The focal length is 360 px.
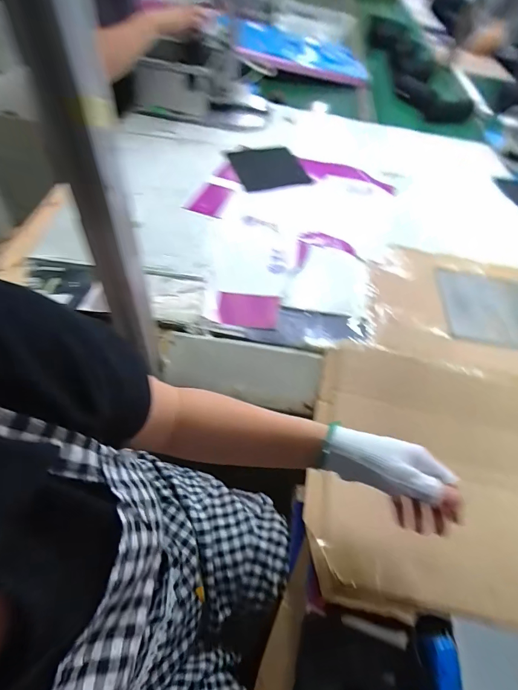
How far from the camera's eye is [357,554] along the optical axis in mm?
447

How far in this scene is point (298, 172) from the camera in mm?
1056

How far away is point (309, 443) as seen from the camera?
363 mm

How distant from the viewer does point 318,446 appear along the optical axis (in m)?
0.360

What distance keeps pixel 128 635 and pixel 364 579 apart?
29.9 cm

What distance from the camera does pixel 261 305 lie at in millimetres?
707

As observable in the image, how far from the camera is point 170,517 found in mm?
488

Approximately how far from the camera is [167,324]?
0.665m

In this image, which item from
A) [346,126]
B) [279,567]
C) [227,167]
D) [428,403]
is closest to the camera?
[279,567]

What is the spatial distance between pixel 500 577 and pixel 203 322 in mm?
563

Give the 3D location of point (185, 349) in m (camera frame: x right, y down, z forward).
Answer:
(-0.124, 0.007, 0.610)

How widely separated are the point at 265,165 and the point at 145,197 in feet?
1.257

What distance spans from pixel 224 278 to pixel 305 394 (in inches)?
12.74

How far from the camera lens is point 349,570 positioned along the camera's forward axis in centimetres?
43.4

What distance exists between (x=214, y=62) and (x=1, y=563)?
141.5 cm

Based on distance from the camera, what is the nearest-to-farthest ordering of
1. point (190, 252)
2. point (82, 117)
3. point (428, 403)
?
point (82, 117), point (428, 403), point (190, 252)

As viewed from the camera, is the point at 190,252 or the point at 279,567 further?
the point at 190,252

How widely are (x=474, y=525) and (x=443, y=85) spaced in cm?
234.9

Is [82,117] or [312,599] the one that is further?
[312,599]

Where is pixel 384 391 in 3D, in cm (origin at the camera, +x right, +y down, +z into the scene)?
(20.4, 7.6, 59.0)

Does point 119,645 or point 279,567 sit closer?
point 119,645

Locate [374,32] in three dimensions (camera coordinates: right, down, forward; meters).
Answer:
(0.650, -1.766, 2.030)

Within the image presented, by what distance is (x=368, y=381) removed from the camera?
1.961 ft
